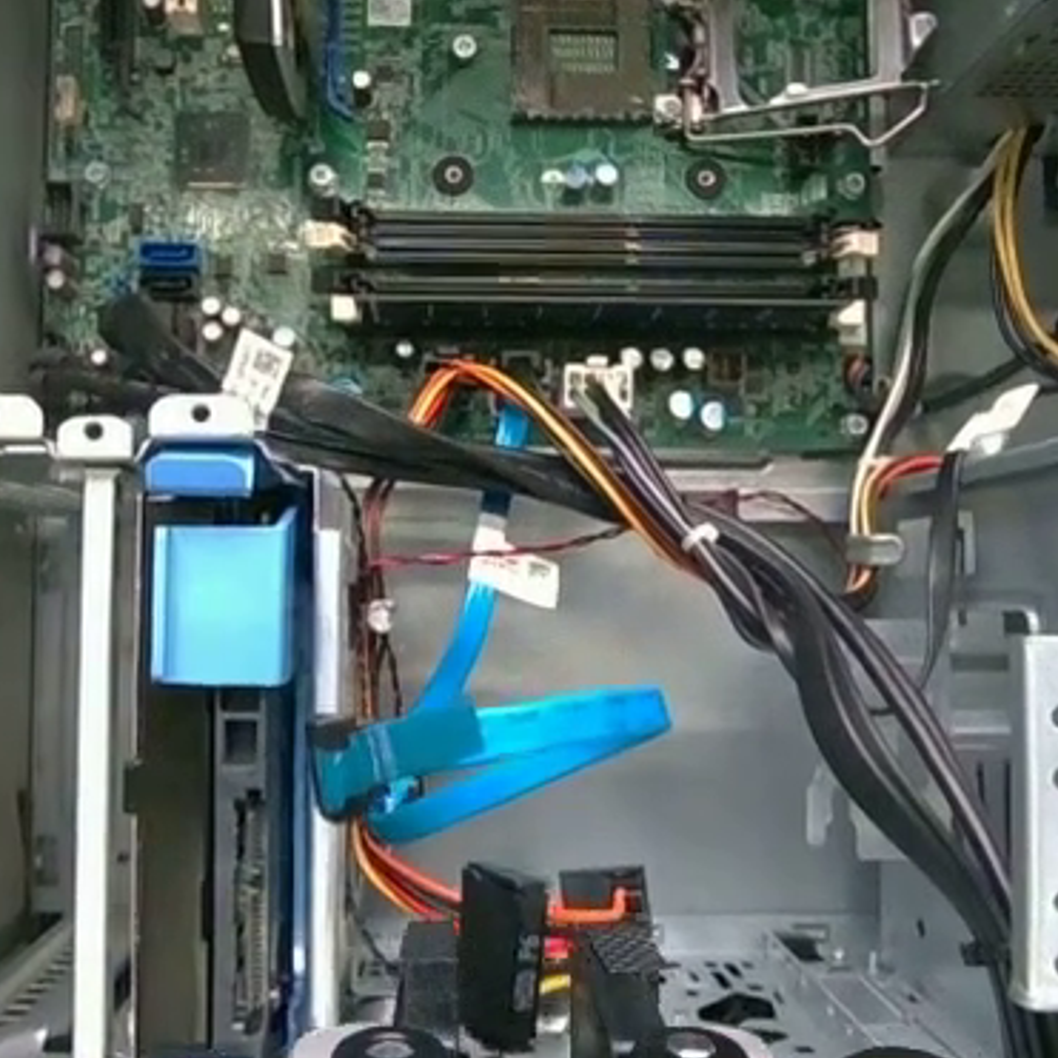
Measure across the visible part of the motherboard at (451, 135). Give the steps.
True span ≈ 24.4 cm
Edges: (48, 120), (875, 151)
Span in the image = sqrt((875 - 48)^2 + (151 - 120)^2) = 828 px
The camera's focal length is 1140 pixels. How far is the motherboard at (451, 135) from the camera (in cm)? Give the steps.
Depth = focal length * true span / span in the image = 1140 * 24.4 / 828 = 33.6 cm
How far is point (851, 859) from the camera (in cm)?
34.3
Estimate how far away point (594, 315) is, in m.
0.31
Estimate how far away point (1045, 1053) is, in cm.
20.0
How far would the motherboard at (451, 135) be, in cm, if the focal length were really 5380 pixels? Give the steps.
Depth = focal length * true span / span in the image = 5380 * 24.4 / 828 = 158.5 cm
